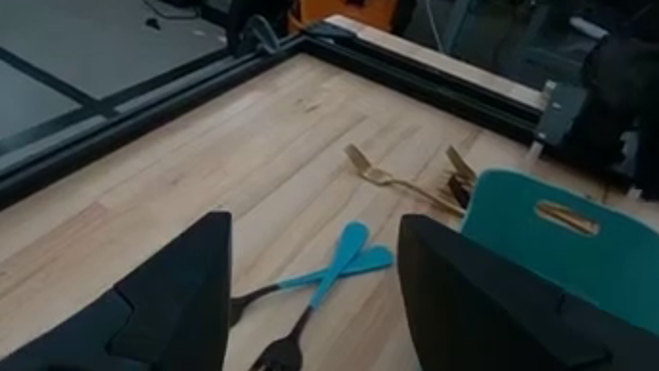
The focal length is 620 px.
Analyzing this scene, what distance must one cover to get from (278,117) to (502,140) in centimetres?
26.7

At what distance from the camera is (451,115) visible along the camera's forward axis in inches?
29.76

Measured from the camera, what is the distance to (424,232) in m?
0.098

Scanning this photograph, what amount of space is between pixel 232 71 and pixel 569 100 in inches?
15.99

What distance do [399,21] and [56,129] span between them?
1.601 meters

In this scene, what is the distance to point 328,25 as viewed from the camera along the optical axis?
2.850 feet

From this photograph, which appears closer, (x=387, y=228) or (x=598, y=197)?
(x=387, y=228)

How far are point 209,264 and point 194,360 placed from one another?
1.3 cm

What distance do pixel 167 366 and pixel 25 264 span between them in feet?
1.265

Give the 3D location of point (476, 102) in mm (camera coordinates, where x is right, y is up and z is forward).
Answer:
(176, 102, 770)

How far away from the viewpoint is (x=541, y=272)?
0.516 m

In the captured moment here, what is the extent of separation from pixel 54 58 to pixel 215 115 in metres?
2.043

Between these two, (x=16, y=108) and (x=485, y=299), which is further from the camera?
(x=16, y=108)

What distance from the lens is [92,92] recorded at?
2.226 m

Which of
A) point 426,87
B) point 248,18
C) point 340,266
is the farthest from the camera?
point 248,18

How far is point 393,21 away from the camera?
2801 millimetres

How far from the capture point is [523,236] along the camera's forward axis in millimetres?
508

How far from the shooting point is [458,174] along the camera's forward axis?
2.069 feet

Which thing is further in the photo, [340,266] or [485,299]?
[340,266]

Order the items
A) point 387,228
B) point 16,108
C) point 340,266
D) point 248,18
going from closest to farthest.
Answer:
point 340,266, point 387,228, point 16,108, point 248,18

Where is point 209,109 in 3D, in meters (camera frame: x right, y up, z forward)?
(-0.124, 0.078, 0.627)

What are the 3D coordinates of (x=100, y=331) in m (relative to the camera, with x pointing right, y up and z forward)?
(-0.024, -0.015, 0.063)

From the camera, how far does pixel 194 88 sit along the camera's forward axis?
2.062 feet
